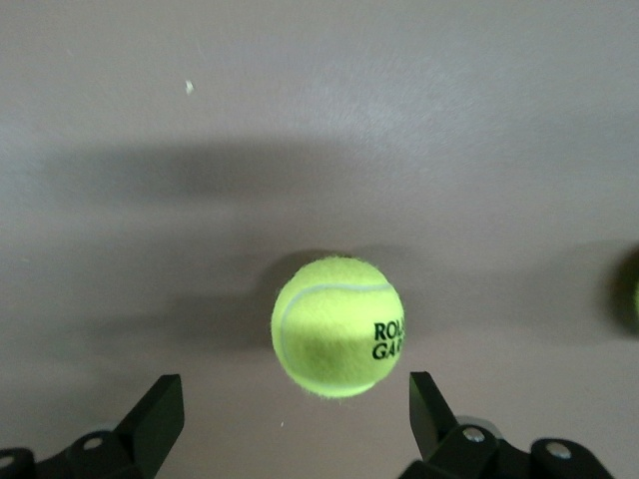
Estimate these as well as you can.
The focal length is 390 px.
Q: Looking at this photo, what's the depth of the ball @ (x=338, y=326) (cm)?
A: 16.9
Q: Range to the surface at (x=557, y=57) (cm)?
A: 20.0
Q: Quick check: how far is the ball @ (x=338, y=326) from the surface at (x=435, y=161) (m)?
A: 0.106
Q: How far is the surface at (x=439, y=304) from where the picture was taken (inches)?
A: 9.0
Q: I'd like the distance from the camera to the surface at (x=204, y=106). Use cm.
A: 20.2
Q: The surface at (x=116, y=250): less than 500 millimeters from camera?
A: yes
